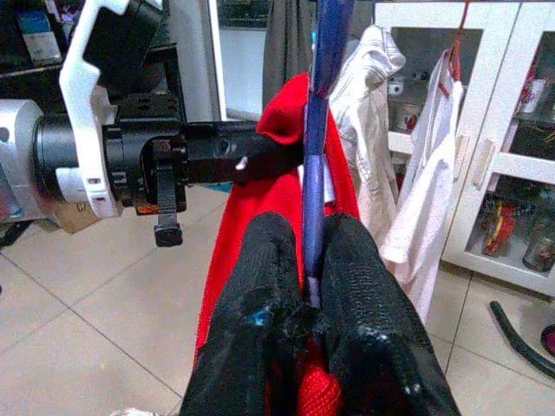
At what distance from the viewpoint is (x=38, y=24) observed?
3.478 feet

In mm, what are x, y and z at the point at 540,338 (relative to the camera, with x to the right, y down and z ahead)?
(683, 349, 916)

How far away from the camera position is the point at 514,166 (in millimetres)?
939

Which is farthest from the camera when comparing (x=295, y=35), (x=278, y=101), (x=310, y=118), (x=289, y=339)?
(x=295, y=35)

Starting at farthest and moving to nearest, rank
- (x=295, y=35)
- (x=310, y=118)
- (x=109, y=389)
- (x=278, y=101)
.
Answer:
1. (x=295, y=35)
2. (x=109, y=389)
3. (x=278, y=101)
4. (x=310, y=118)

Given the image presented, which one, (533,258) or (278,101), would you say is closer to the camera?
(278,101)

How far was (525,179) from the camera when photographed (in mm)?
971

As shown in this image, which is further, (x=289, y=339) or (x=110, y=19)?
(x=110, y=19)

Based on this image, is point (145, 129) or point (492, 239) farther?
point (492, 239)

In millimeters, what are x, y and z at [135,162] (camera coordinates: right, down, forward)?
(-66, -19, 164)

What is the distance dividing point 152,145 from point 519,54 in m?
0.962

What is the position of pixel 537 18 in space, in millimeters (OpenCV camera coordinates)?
(576, -411, 786)

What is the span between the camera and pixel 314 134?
0.086 m

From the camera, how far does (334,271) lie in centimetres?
7.3

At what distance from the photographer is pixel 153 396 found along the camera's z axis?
2.705ft

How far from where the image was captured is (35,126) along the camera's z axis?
0.167 meters

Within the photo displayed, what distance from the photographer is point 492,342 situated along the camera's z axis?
91.1cm

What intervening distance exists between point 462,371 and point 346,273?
3.233ft

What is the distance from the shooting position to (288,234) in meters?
0.080

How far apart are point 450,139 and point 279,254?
0.499 meters

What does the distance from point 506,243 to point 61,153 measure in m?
1.218

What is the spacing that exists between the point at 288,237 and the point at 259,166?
106 mm

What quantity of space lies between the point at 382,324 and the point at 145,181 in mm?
142
